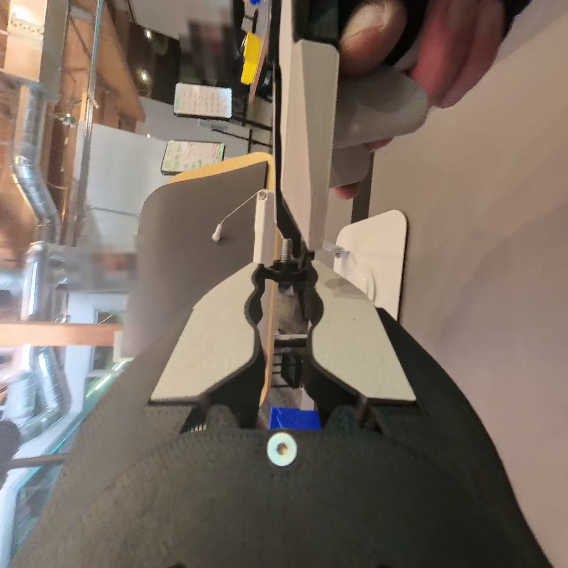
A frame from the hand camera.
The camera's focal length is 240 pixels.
- From where this photo was taken, how far away is the silver threaded stud located at <286, 247>, in centimeters?
- Approx. 12.7 centimetres
- the depth at pixel <103, 363>, in centimeters?
- Approx. 357.5 centimetres
- Camera distance of pixel <417, 362>, in centimeters?
- Approx. 7.2 centimetres
- From the camera, how far is pixel <402, 193>, in centimeters?
- Approx. 31.1 centimetres
